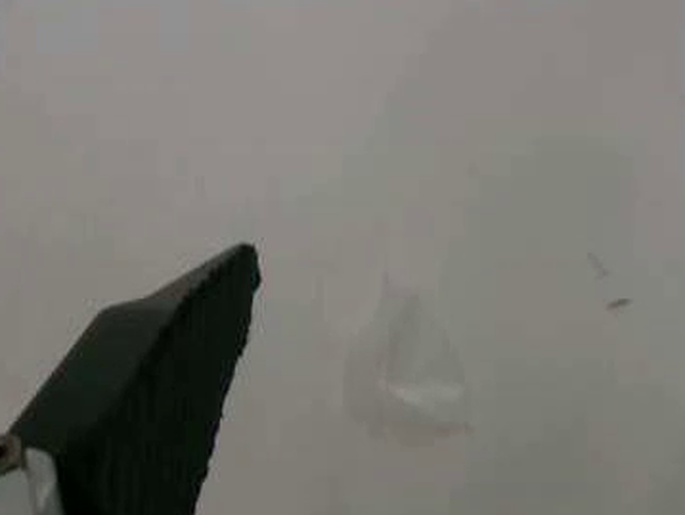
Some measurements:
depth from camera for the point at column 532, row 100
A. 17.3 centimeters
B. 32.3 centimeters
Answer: B
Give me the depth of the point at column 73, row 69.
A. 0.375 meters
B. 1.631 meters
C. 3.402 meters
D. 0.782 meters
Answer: A
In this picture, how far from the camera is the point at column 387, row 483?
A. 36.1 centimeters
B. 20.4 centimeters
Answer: A
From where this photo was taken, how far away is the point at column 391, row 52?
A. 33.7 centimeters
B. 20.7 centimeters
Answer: A
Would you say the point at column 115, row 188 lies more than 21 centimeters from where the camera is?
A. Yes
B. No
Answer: A
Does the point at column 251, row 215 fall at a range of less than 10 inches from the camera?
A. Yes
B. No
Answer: B
